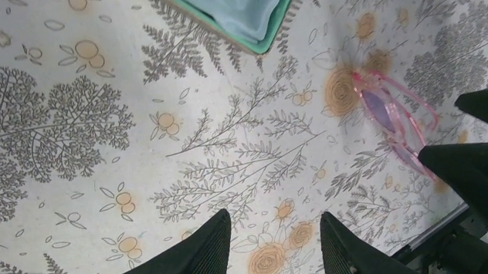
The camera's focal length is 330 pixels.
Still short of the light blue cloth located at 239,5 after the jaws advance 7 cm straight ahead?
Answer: yes
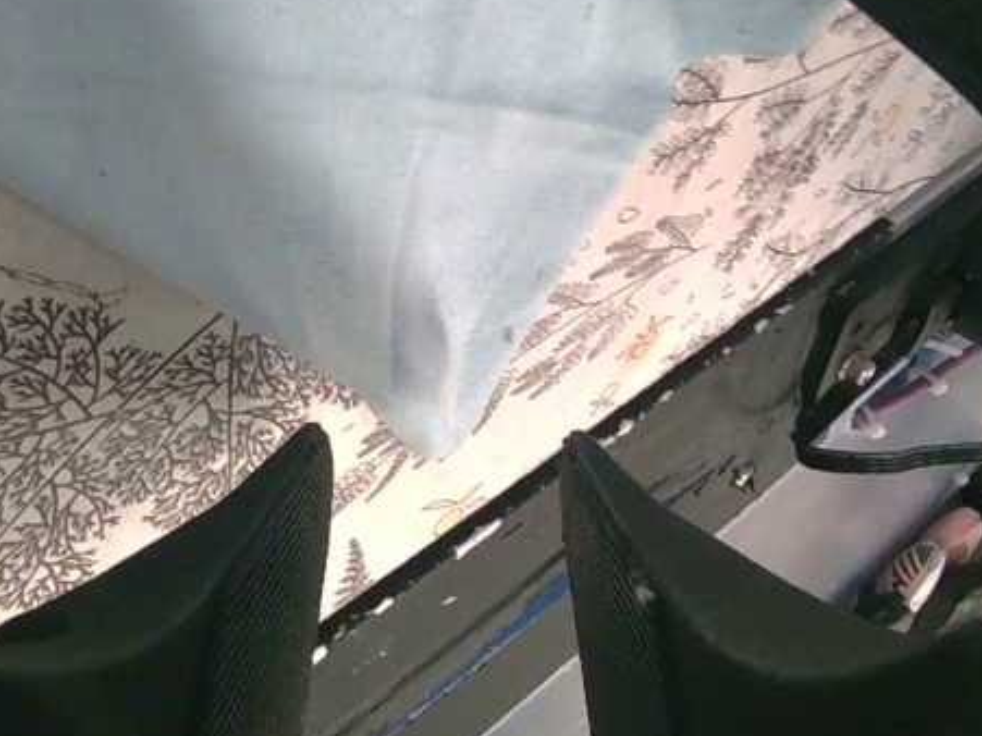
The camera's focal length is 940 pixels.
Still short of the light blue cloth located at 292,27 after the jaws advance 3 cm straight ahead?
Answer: no
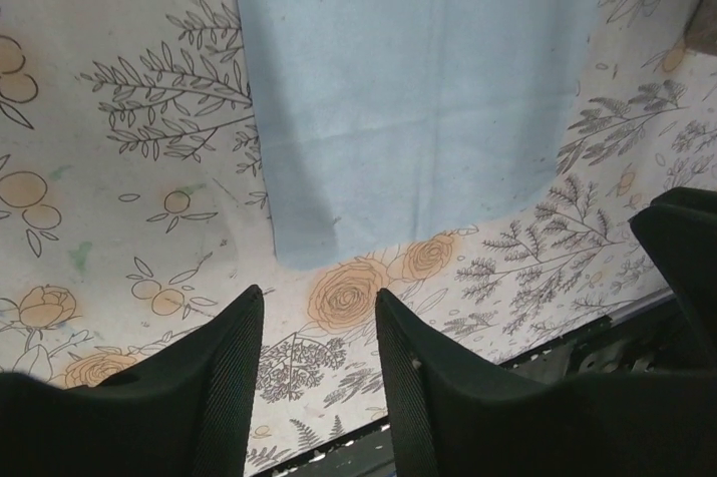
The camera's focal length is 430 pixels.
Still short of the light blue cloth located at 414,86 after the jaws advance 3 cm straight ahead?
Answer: yes
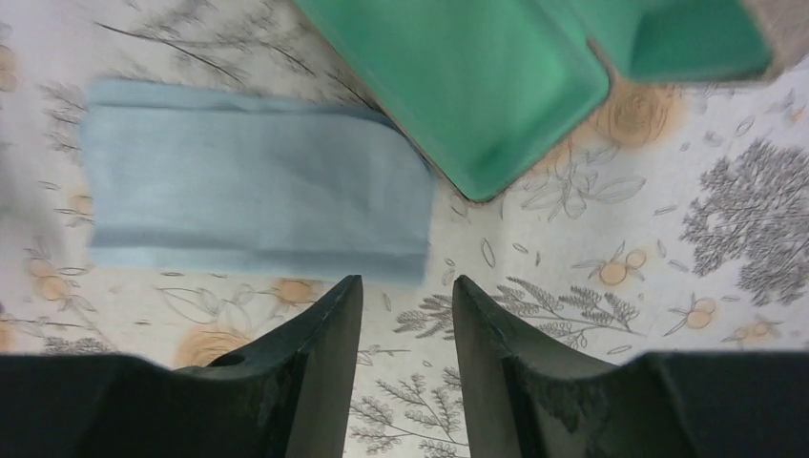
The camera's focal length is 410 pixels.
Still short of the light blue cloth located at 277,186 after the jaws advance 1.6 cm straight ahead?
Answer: yes
